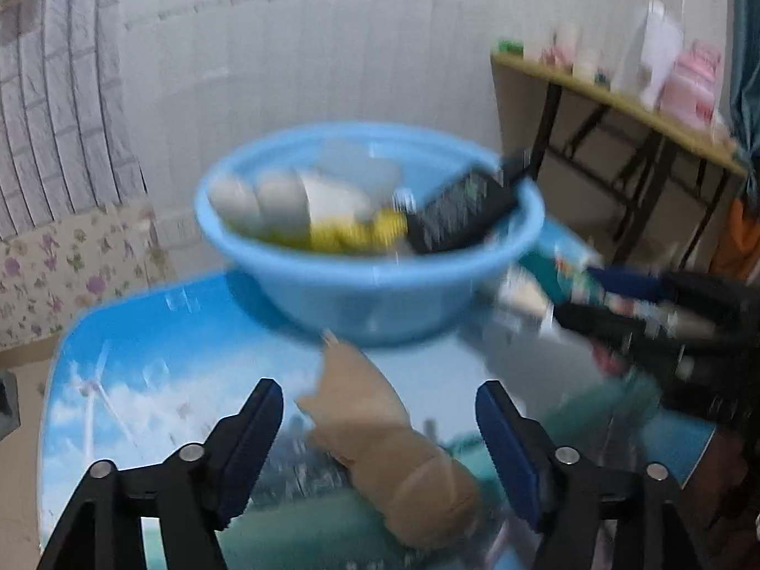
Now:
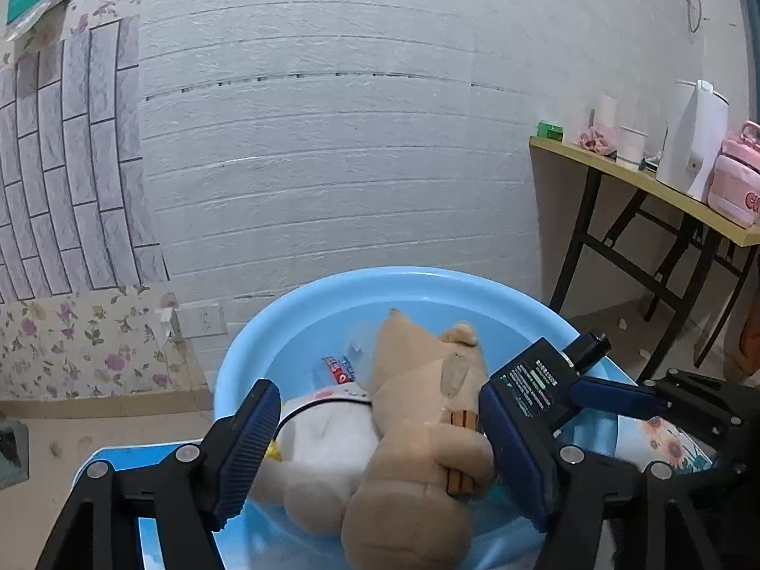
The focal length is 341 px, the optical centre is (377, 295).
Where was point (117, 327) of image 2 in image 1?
[97, 248]
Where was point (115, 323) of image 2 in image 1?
[95, 243]
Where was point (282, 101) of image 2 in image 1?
[255, 20]
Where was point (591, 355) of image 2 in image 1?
[521, 173]
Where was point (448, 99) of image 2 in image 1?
[411, 16]
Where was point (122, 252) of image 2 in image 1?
[101, 172]
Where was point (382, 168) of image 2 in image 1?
[348, 77]
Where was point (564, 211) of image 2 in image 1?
[527, 125]
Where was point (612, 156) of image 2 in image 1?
[569, 71]
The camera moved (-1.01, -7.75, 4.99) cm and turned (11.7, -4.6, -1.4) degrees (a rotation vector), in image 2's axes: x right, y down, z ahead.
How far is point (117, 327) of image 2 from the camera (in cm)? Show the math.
Same point in image 1: (97, 248)
Lens distortion: too large to triangulate
Depth ≈ 66.7 cm
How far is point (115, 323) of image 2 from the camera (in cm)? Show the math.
Same point in image 1: (95, 243)
Lens distortion: too large to triangulate
Depth ≈ 66.0 cm
